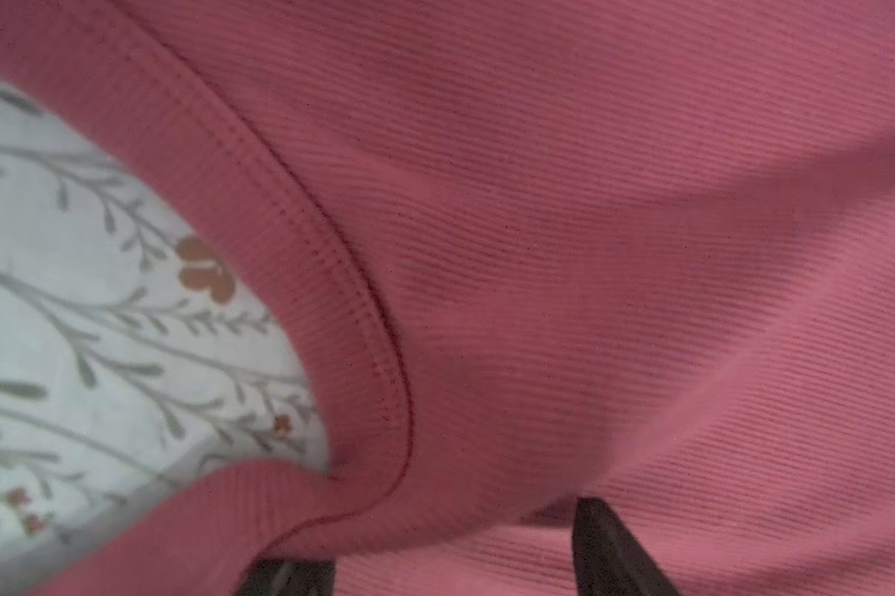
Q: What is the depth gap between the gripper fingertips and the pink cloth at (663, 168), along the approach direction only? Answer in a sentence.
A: The pink cloth lies ahead of the gripper tips, along the gripper axis, by 0.9 inches.
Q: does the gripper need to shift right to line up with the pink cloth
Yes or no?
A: yes
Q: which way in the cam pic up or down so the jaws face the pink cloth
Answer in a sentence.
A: In this camera frame, the fingers aim at the pink cloth once they move up.
